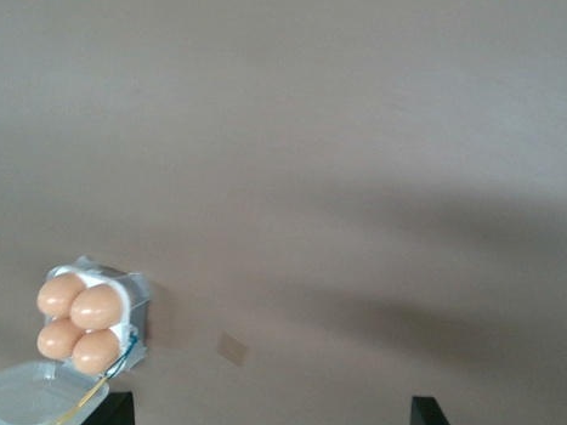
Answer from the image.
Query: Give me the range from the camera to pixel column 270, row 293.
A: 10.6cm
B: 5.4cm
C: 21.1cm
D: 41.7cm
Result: D
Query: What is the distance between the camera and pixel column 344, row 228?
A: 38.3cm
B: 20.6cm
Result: A
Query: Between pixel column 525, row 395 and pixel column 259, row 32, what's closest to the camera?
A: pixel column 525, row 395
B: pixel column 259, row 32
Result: A
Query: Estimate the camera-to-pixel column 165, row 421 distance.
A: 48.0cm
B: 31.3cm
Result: A
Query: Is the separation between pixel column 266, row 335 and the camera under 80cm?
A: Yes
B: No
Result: A
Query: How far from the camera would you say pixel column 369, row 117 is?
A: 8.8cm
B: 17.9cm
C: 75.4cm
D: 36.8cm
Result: D
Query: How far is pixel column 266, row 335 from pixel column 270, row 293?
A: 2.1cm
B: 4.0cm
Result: B
